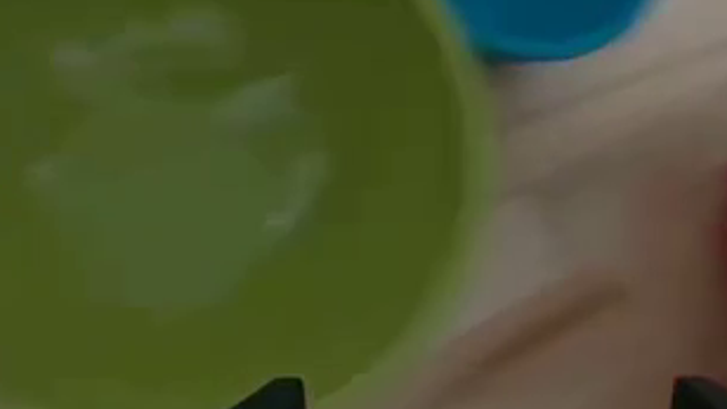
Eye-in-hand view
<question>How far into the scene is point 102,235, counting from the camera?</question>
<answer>About 28 cm</answer>
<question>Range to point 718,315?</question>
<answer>About 36 cm</answer>
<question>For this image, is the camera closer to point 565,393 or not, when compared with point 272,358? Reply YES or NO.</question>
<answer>NO</answer>
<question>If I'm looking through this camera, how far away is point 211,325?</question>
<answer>About 28 cm</answer>
